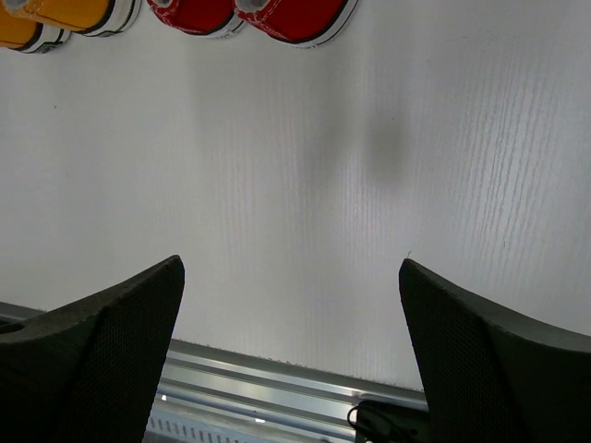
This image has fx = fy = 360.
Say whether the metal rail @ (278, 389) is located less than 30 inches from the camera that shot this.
yep

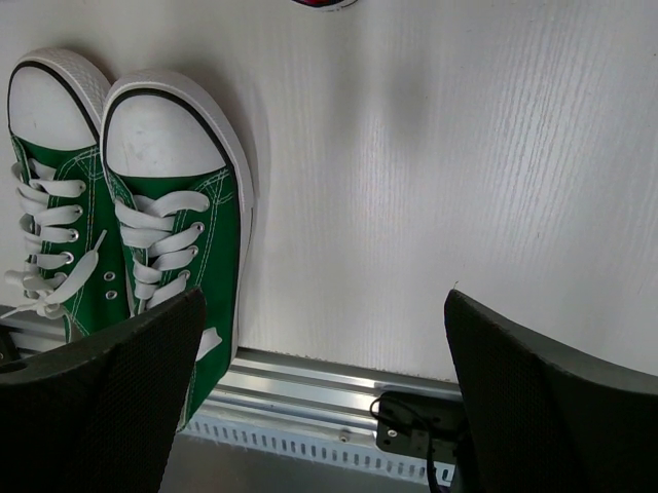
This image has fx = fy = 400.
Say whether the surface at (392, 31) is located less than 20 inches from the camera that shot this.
yep

